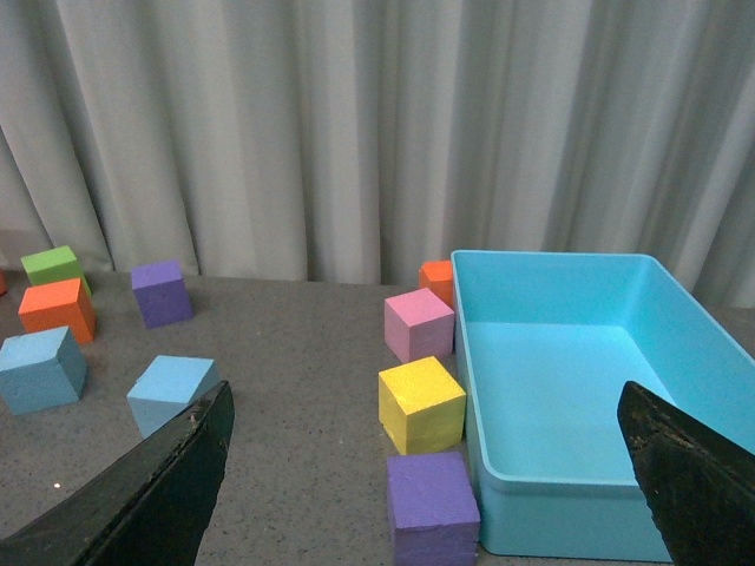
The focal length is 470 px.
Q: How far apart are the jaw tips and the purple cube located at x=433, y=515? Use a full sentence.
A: From the end effector fingertips to the purple cube located at x=433, y=515 it is 24.9 cm.
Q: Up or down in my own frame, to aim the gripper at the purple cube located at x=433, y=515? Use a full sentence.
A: In the gripper's frame, pointing straight at the purple cube located at x=433, y=515 requires the gripper to move down.
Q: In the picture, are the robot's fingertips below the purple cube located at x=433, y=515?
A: No.
